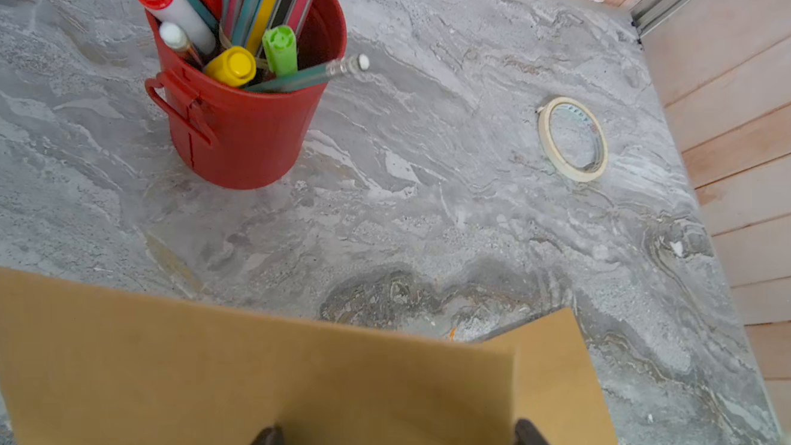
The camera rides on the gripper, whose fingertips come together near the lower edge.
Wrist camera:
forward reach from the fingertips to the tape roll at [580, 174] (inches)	13
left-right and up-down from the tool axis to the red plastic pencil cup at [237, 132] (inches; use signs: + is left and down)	[3, -1]
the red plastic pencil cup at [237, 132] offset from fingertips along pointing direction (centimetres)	14
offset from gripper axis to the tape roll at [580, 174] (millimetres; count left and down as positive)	[-192, 70]
